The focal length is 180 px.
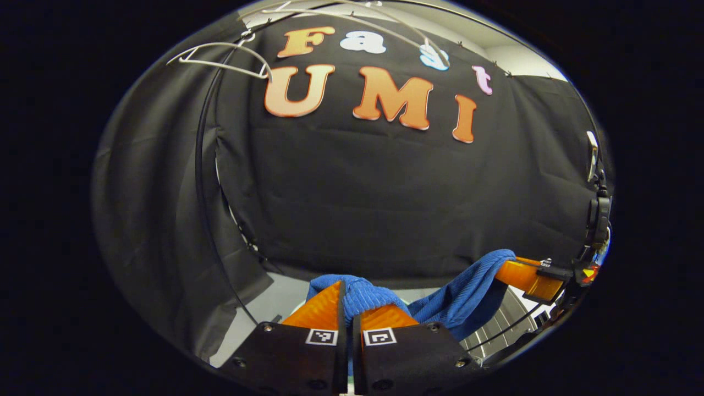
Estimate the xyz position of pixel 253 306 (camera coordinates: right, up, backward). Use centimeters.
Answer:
(-55.4, -67.7, -70.8)

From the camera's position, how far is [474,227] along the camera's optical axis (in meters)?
0.861

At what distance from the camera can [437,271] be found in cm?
99.7

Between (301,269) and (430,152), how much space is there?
1032mm

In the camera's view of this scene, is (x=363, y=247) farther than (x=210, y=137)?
Yes

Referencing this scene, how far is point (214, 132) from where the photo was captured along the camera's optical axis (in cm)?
60.7

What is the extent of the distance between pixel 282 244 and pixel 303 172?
1.595ft

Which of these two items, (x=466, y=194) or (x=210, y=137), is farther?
(x=466, y=194)

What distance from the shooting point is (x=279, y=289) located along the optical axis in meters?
0.883

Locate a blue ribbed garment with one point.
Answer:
(462,297)

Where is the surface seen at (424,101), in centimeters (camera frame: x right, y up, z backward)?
(33.2, 50.9, -62.4)

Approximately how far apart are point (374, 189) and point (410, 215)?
237 mm

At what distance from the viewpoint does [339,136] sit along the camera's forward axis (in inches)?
28.07

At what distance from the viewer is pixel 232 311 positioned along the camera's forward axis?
60.0 cm

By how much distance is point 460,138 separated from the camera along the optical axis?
2.252ft

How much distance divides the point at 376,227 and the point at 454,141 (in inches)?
24.52

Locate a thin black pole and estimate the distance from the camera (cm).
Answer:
(201, 181), 28.7 cm

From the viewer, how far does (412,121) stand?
2.184 feet
